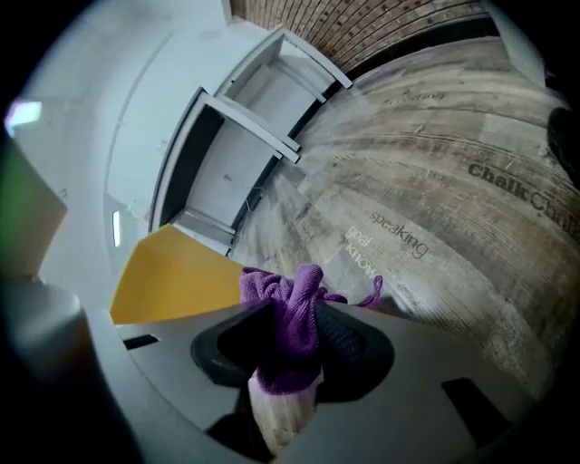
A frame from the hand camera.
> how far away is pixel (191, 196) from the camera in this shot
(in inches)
54.5 inches
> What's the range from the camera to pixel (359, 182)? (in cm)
30.4 centimeters
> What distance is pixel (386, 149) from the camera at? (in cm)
26.5 centimeters
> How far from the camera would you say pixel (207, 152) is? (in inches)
47.4 inches
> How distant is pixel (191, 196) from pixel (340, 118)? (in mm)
1685 millimeters
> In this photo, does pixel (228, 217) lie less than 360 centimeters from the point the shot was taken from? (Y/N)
Y
